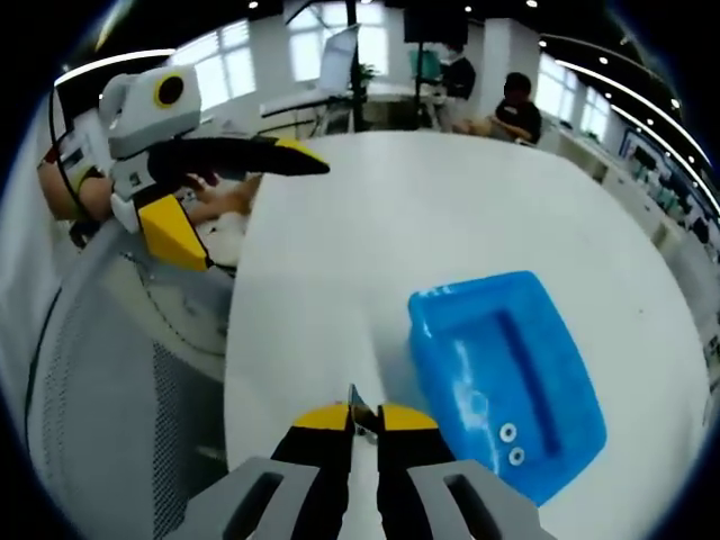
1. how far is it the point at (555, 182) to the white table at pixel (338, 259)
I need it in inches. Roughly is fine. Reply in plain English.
It comes to 24 inches.
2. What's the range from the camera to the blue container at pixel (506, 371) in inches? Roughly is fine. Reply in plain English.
Close to 7 inches.
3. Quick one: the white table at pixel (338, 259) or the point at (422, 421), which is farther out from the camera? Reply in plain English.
The more distant is the white table at pixel (338, 259).
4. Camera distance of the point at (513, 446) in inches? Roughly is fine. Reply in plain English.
Close to 5 inches.
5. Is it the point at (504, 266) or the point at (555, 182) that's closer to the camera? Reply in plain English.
The point at (504, 266) is nearer.
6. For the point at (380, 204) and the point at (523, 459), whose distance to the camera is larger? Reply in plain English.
I think the point at (380, 204).
